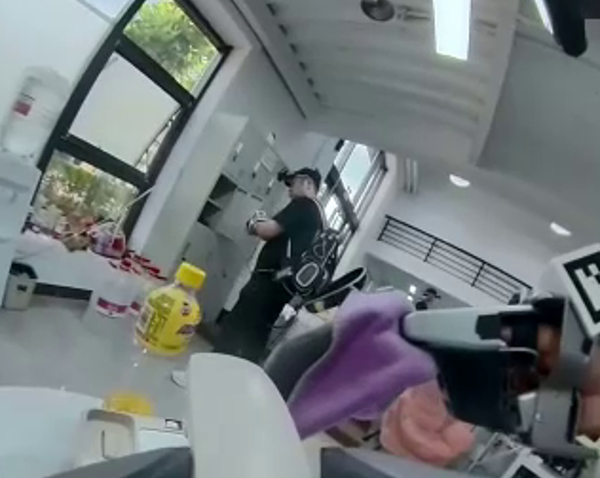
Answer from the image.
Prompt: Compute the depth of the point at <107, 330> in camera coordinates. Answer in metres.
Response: 1.534 metres

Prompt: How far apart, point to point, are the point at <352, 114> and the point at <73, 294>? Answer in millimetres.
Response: 3360 millimetres

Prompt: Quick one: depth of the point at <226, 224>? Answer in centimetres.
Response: 236.1 centimetres

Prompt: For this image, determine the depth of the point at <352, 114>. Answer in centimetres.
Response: 333.7 centimetres

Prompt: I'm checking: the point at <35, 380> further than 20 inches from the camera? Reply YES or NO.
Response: YES

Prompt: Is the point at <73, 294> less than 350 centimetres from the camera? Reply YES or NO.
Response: YES

